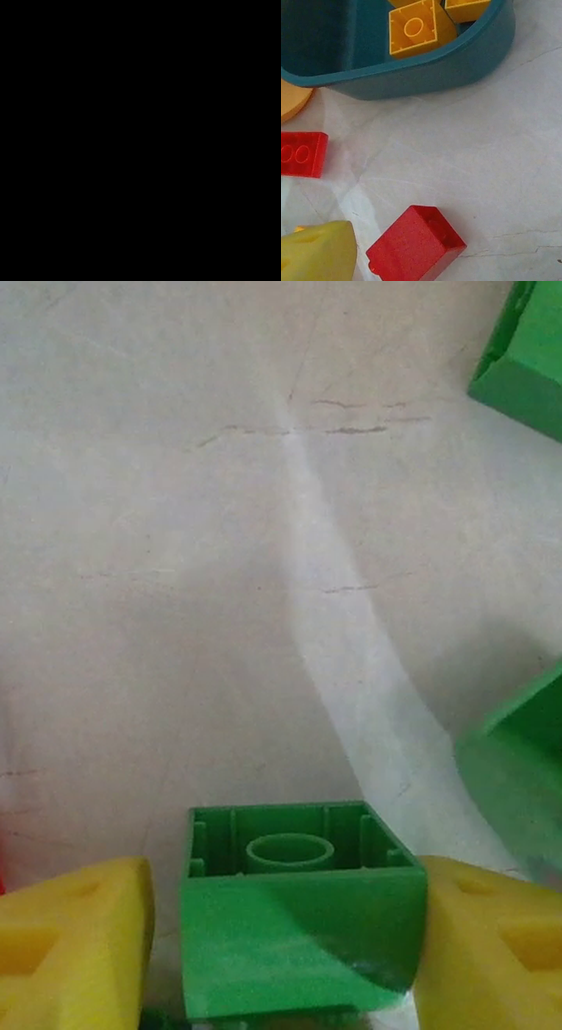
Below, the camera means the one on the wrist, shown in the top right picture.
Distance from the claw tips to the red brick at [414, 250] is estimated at 8.8cm.
